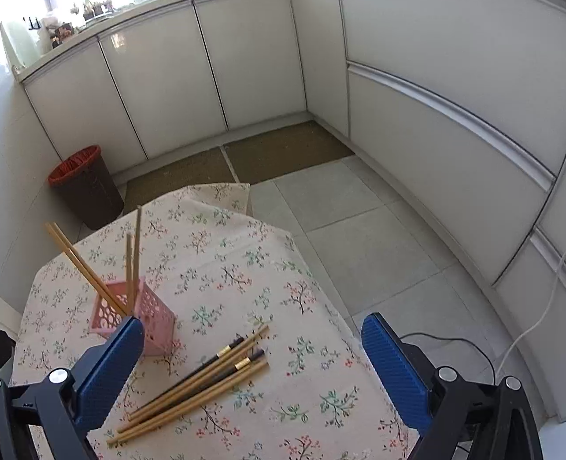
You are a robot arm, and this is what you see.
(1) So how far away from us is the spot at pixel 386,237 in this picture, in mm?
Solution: 774 mm.
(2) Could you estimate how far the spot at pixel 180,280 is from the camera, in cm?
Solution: 42.1 cm.
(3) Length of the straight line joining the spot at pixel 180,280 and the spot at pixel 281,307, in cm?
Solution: 17.8 cm.
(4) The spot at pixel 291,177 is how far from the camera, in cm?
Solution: 102.8 cm.
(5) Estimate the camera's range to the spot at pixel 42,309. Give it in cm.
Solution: 39.7 cm.
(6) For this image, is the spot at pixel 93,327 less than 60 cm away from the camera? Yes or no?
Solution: Yes.
